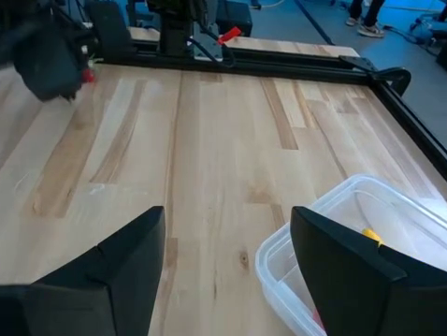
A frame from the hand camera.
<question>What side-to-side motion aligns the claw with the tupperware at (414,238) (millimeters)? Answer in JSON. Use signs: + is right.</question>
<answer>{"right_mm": 203}</answer>
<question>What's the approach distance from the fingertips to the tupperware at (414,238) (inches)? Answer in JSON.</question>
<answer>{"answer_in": 6.7}</answer>
